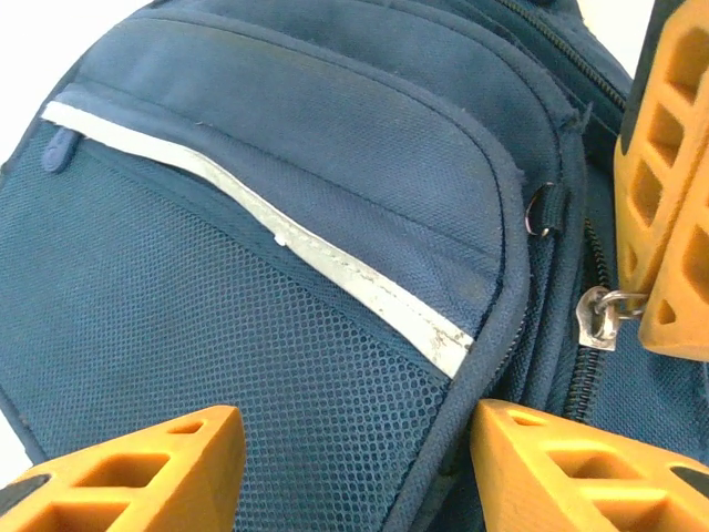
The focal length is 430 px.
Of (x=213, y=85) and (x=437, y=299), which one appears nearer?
(x=437, y=299)

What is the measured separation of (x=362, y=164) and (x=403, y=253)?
27mm

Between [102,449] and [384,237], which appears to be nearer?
[102,449]

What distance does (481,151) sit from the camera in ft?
0.32

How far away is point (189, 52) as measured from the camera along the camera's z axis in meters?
0.15

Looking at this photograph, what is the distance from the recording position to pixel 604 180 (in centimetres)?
11.3

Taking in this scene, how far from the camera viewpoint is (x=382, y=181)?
105mm

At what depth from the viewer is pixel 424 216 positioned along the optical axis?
9.9 centimetres

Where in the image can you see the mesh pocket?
(222, 333)

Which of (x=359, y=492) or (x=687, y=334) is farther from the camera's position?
(x=359, y=492)

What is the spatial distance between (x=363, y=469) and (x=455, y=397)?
0.03 m

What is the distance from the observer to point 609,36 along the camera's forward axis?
18.8 centimetres

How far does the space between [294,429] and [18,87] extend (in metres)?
0.45

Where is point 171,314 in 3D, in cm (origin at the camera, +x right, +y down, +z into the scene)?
(-5.7, 1.6, 13.8)

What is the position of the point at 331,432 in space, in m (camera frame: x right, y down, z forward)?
(-0.004, 0.041, 0.103)

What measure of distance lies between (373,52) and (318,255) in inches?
2.40

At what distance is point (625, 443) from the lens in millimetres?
70

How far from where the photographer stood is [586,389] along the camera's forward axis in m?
0.09
